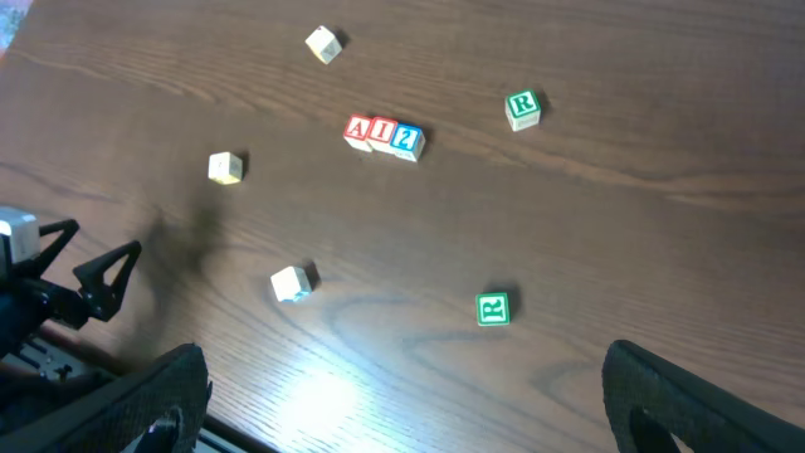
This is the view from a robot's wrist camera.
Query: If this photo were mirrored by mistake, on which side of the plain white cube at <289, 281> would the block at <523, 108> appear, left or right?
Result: Left.
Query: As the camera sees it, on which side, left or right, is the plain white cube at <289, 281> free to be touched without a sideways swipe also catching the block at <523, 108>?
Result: Left.
